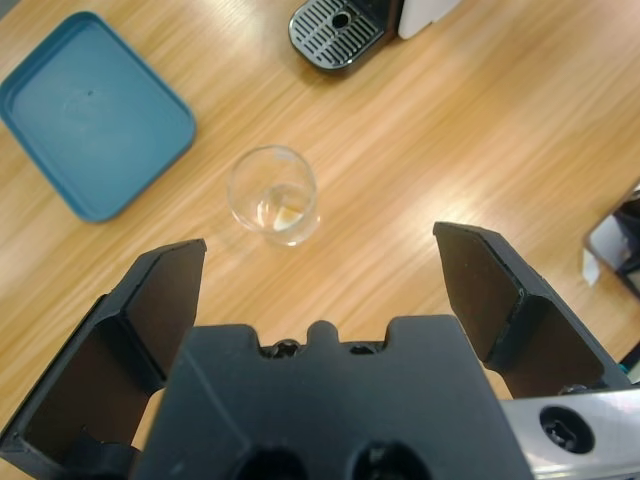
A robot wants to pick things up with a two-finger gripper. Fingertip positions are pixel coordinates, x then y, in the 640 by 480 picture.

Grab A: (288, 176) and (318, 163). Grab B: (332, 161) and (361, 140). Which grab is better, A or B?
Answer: A

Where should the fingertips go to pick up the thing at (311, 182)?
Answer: [[295, 181], [319, 164]]

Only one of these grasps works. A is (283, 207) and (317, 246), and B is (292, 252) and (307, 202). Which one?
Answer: A

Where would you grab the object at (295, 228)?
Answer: [[294, 212], [315, 233]]

